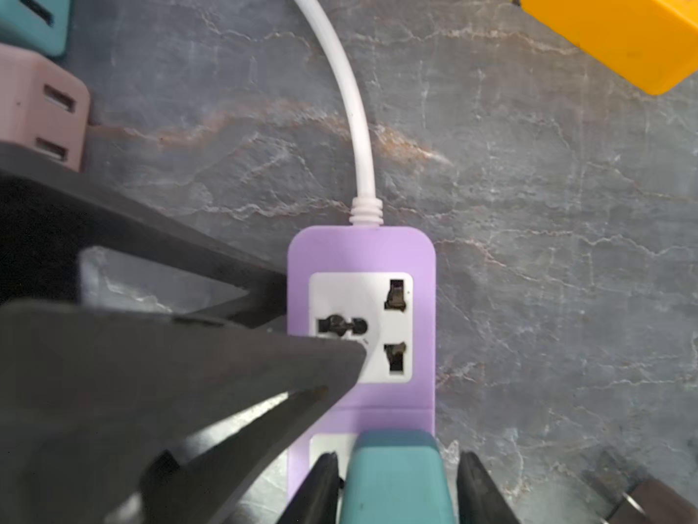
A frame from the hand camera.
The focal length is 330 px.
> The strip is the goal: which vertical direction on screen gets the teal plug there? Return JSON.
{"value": "up"}
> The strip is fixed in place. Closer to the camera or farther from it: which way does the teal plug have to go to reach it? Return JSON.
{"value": "farther"}
